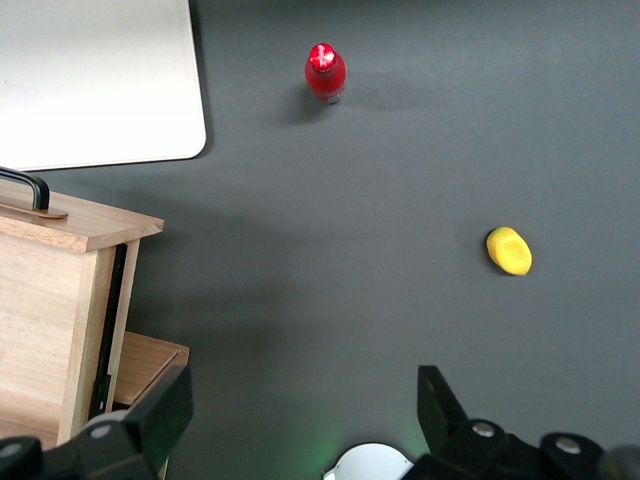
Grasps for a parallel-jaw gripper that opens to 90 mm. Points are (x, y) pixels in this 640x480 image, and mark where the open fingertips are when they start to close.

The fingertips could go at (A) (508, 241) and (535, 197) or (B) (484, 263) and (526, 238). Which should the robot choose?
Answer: B

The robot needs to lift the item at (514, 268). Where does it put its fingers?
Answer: [[486, 264], [524, 236]]

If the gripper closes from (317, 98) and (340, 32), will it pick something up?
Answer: Yes

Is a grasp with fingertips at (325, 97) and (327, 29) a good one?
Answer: Yes

